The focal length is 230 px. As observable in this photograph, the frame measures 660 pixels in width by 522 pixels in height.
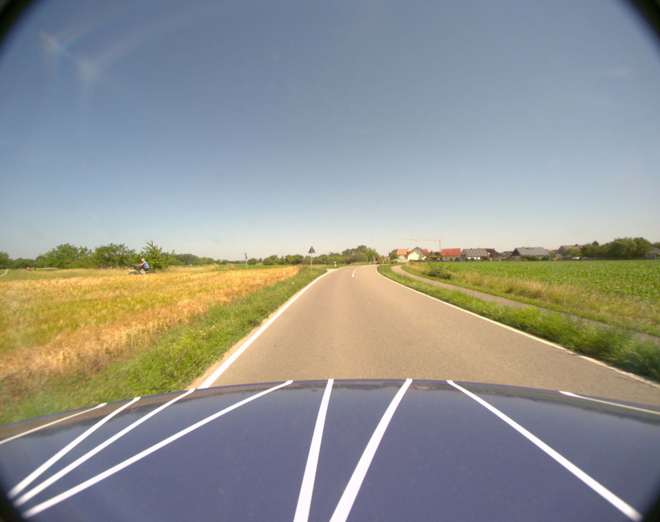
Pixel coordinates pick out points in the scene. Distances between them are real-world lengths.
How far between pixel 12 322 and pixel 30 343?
12.9 ft

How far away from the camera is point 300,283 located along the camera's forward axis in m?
14.0

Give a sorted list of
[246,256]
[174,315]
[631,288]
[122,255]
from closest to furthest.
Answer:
[174,315], [631,288], [246,256], [122,255]

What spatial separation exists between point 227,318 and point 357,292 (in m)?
6.69

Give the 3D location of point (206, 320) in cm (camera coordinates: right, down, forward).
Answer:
(-335, 151, 621)

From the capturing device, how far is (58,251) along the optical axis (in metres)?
72.1

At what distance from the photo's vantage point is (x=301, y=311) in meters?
7.54

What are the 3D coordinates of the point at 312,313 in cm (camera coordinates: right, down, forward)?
(-61, 156, 734)

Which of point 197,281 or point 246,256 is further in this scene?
point 246,256

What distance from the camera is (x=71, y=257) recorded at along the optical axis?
69069 mm

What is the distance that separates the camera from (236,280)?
1542 centimetres

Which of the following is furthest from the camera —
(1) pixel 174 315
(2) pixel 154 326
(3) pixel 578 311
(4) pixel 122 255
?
(4) pixel 122 255

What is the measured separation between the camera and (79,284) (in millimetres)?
13215

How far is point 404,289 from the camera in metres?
13.4

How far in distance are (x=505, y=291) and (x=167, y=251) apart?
38830 mm

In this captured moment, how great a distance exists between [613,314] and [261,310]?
37.2 ft

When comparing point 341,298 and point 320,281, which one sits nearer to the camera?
point 341,298

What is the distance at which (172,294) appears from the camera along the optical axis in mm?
11180

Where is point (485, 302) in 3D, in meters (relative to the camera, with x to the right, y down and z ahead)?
(6.91, 1.72, 10.39)

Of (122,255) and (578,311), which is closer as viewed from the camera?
(578,311)

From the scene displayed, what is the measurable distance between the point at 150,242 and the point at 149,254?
1.98 m

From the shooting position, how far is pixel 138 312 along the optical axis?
7351 millimetres

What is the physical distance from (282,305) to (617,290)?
1977cm
